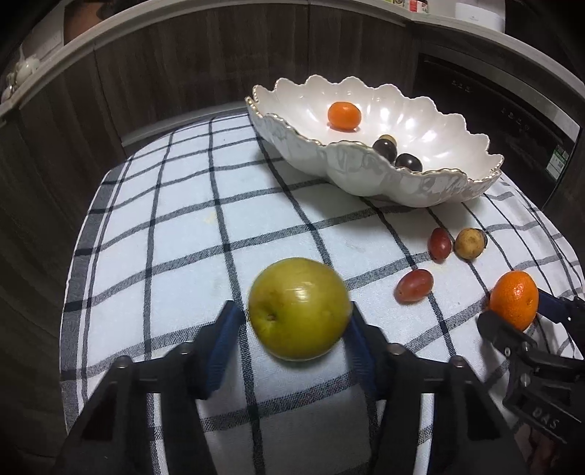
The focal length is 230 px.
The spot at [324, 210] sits 18 centimeters from the camera.
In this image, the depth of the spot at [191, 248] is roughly 15 centimeters.
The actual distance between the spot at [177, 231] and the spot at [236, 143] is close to 15 centimeters.
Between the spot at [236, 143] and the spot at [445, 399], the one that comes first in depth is the spot at [445, 399].
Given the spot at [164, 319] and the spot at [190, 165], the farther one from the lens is the spot at [190, 165].
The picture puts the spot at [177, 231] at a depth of 16 centimeters.
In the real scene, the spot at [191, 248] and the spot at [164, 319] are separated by 5 centimeters, point to point.
